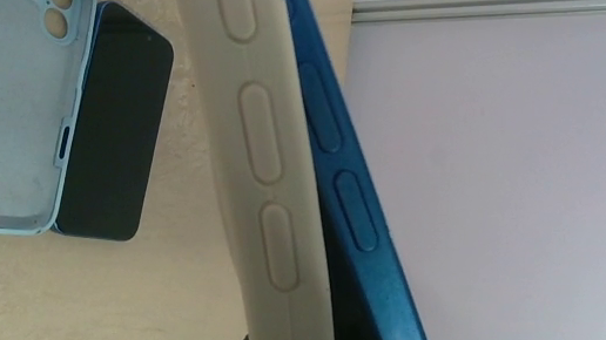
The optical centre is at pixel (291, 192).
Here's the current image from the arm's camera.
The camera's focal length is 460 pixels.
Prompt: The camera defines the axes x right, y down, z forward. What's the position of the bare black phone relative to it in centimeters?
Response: (-11.5, -2.4, 29.1)

